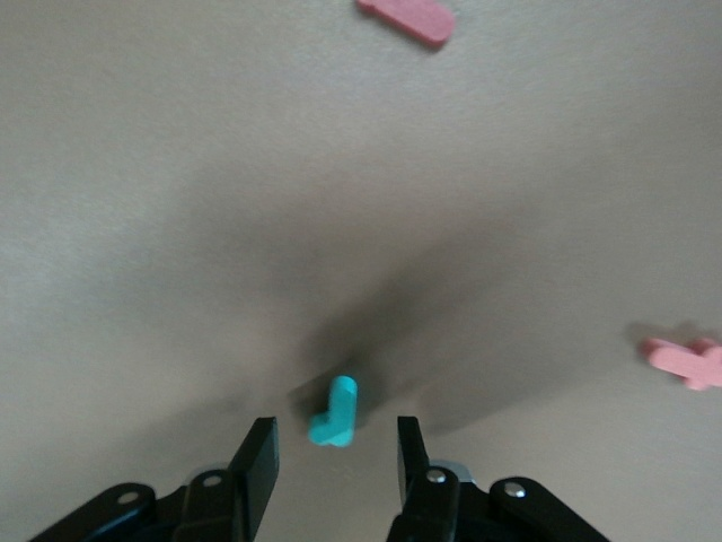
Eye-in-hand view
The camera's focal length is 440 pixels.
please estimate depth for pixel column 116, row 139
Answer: Maybe 13.5 cm.
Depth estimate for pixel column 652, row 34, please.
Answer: Close to 12.2 cm.
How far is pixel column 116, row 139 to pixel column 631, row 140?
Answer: Roughly 15.8 cm.
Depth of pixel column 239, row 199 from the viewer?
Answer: Somewhere near 14.0 cm.
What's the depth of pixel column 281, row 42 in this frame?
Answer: Estimated at 12.5 cm.
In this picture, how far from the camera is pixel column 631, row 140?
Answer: Approximately 13.1 cm.
